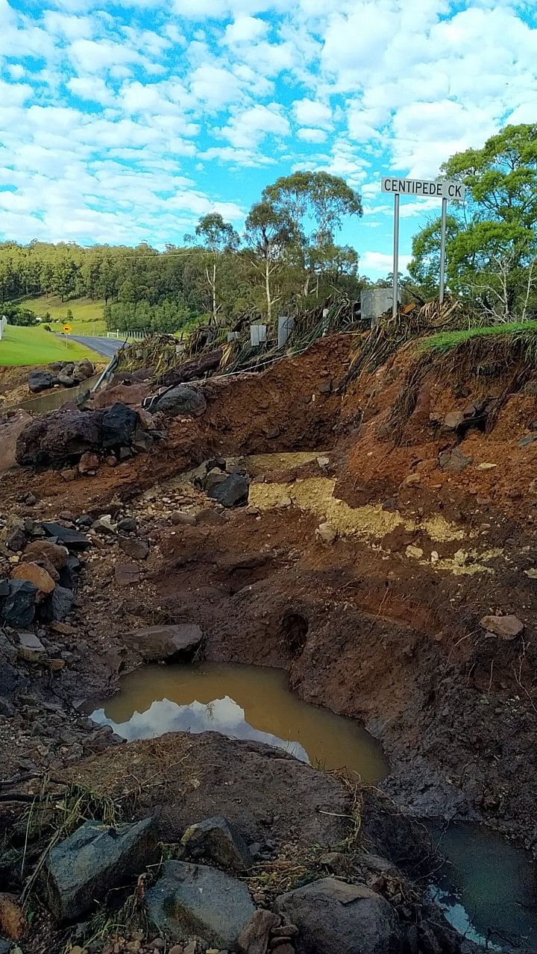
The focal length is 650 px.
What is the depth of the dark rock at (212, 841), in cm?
286.3
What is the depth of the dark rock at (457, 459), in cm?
643.8
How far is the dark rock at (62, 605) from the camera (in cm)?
650.4
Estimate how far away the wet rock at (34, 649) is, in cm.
560.2
